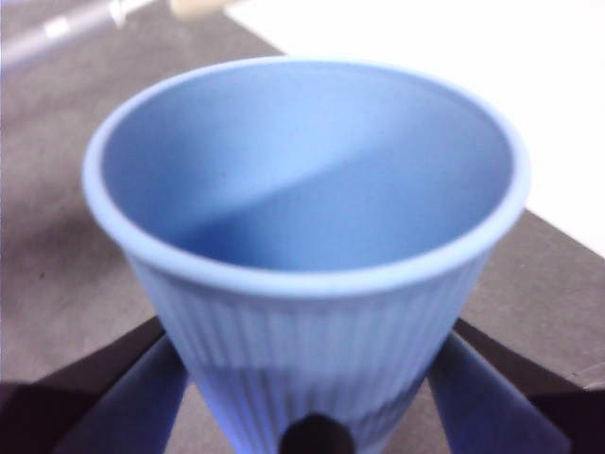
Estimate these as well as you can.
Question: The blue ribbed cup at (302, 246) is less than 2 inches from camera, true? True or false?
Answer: false

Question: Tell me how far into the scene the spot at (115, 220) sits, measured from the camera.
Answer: That's 2.4 inches.

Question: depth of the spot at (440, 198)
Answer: Close to 3.9 inches.

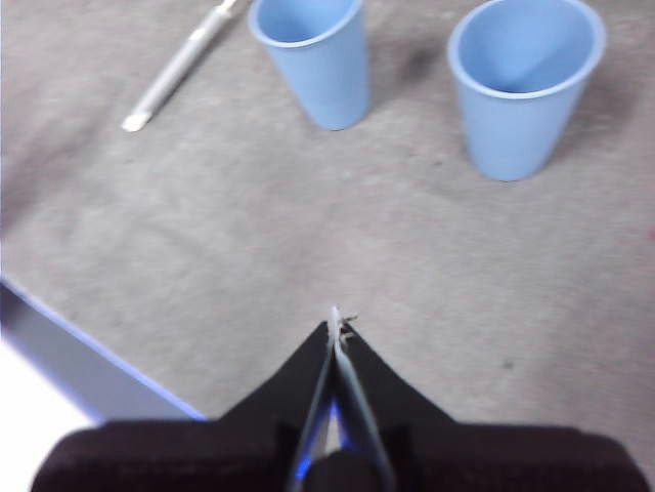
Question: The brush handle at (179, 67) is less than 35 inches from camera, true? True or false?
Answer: true

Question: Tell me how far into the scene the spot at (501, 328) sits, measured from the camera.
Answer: That's 12.2 inches.

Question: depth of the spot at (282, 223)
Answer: Close to 15.2 inches.

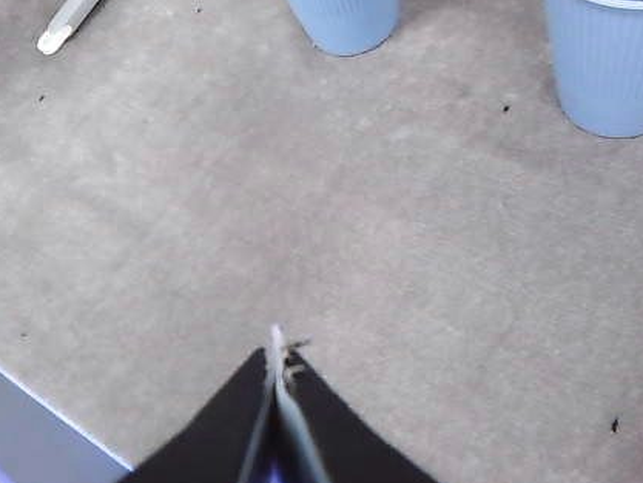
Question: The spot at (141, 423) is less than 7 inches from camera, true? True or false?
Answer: false

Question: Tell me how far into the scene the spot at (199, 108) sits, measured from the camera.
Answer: That's 16.7 inches.

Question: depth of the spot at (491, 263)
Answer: Close to 13.3 inches.

